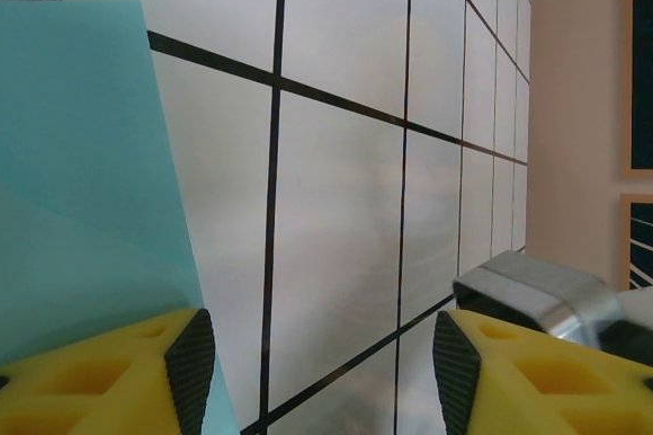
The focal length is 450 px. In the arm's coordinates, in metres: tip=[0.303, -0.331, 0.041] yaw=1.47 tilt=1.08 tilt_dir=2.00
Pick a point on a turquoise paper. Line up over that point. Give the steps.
Turquoise paper: at (74, 246)
Spot straight below the gripper: (210, 303)
Error right in the picture ~ -0.035 m
Error up in the picture ~ 0.020 m
Picture right, in the arm's axes = (cos(yaw), sin(yaw)) = (cos(1.47), sin(1.47)) = (0.101, 0.995)
Picture up, in the arm's axes = (-sin(yaw), cos(yaw)) = (-0.995, 0.101)
Move = error right * picture right + error up * picture up = -0.035 * (0.101, 0.995) + 0.020 * (-0.995, 0.101) = (-0.023, -0.033) m
Goal = tip + move = (0.303, -0.331) + (-0.023, -0.033) = (0.280, -0.364) m
Distance to move = sqrt((-0.023)**2 + (-0.033)**2) = 0.040 m
Lined up before moving (within 0.02 m)? 0.040 >= 0.02, so no
